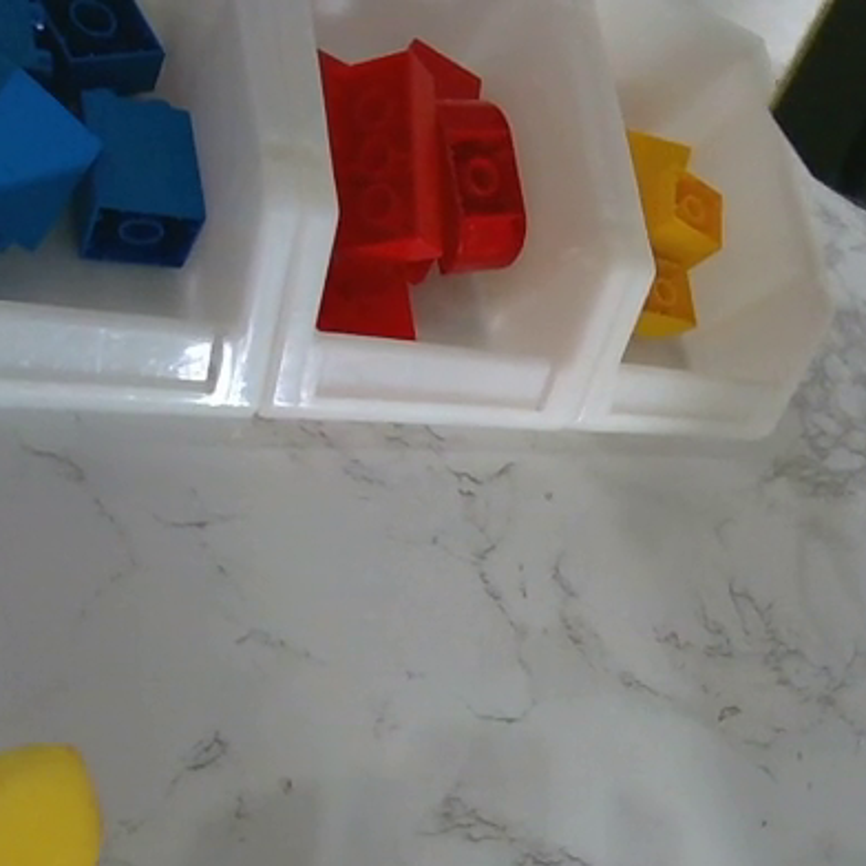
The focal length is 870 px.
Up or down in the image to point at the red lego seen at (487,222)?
up
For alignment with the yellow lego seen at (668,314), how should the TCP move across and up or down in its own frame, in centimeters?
6.0 centimetres right and 3.7 centimetres down
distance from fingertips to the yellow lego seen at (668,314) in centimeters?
33.1 centimetres
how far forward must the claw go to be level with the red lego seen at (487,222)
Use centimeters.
26.1 centimetres
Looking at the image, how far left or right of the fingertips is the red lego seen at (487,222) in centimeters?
1.8 centimetres left
